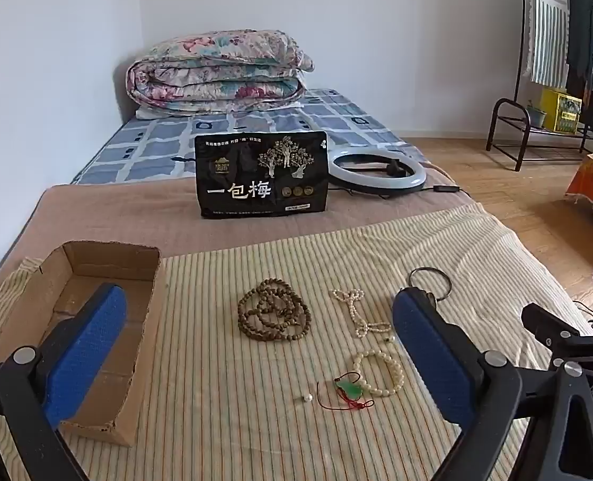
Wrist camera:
**Question:** Estimate depth: the spot at pixel (460, 347).
a: 8 centimetres
b: 4 centimetres
c: 2 centimetres
**Answer:** a: 8 centimetres

**Question:** camera to the spot at pixel (142, 399) distance pls
a: 29 centimetres
b: 52 centimetres
**Answer:** a: 29 centimetres

**Question:** Camera distance of the spot at pixel (195, 453)?
a: 14 centimetres
b: 26 centimetres
**Answer:** b: 26 centimetres

**Question:** Say the depth of the spot at pixel (465, 284).
a: 23 centimetres
b: 16 centimetres
c: 46 centimetres
d: 33 centimetres
**Answer:** c: 46 centimetres

**Question:** Tell me whether the spot at pixel (406, 382) is closer to the camera than the spot at pixel (148, 196).
a: No
b: Yes
**Answer:** b: Yes

